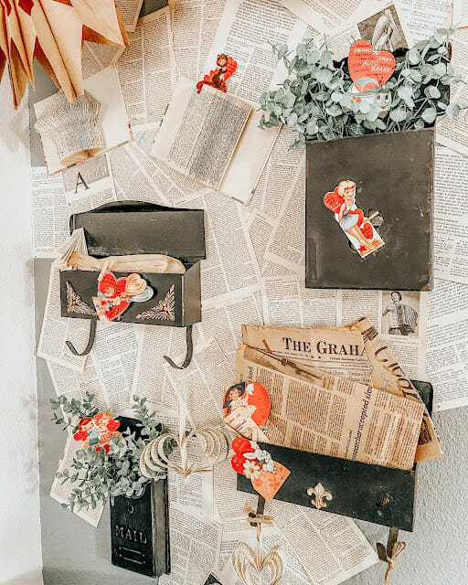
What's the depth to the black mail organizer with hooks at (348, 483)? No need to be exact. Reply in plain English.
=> Approximately 5 ft.
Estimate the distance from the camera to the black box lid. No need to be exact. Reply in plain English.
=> It's roughly 6 ft from the lens.
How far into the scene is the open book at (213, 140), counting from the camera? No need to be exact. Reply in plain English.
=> The depth is 6 ft.
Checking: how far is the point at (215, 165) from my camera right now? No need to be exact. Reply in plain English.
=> It's roughly 6 ft from the lens.
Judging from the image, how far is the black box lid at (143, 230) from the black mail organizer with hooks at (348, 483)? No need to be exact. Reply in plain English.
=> They're about 2 ft apart.
